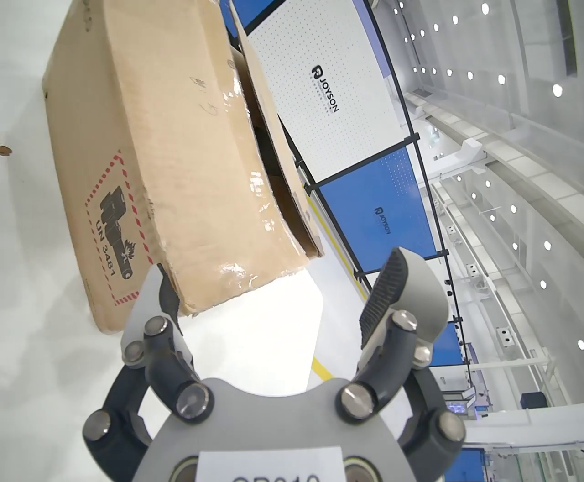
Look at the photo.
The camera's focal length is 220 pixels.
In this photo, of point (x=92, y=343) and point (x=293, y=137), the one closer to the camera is point (x=92, y=343).
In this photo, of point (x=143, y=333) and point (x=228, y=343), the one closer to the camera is point (x=143, y=333).
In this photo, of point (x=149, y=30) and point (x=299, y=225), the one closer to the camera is point (x=149, y=30).
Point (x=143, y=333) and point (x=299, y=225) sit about 24.9 centimetres from each other.
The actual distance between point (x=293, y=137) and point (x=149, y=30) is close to 229.7 centimetres.
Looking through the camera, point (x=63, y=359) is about 19.0 centimetres away.
